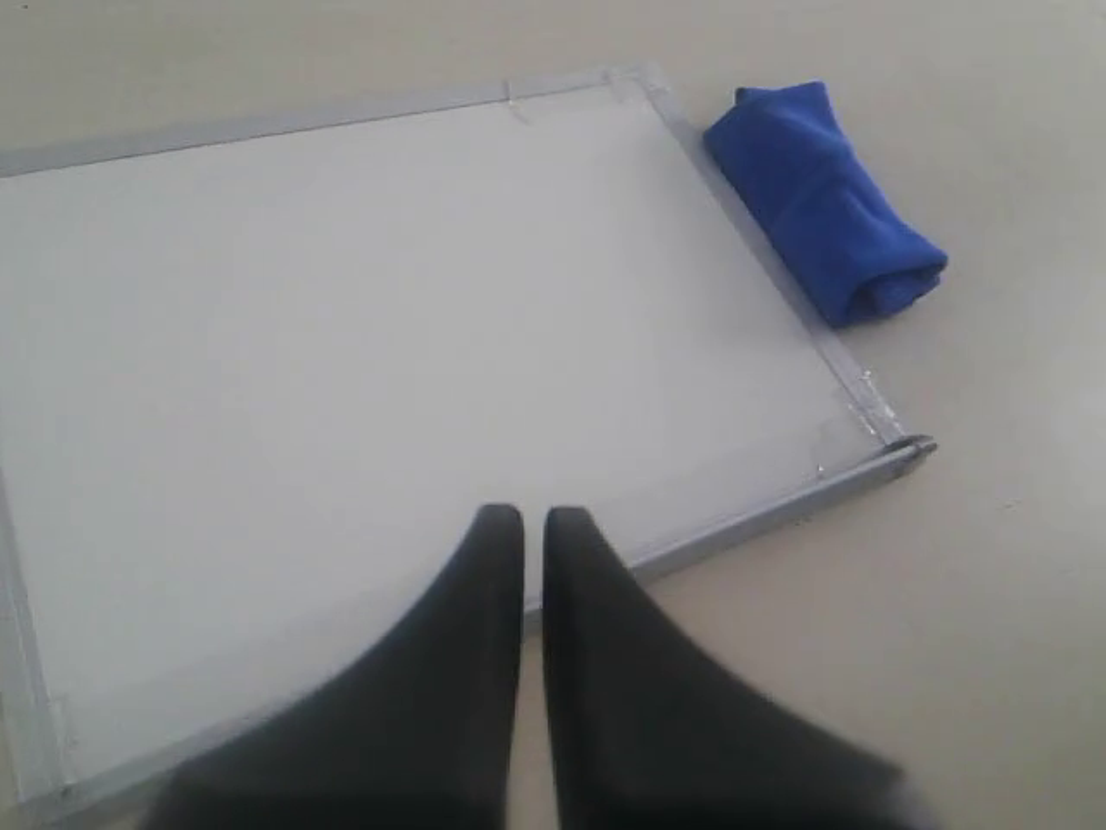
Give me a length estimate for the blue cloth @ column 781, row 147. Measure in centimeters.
It comes to about 16.1cm.

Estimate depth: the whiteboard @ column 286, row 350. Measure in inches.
Estimated at 15.9in.

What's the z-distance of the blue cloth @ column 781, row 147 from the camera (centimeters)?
49.2cm or so.

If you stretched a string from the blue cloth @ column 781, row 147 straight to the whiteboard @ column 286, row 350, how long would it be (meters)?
The distance is about 0.298m.

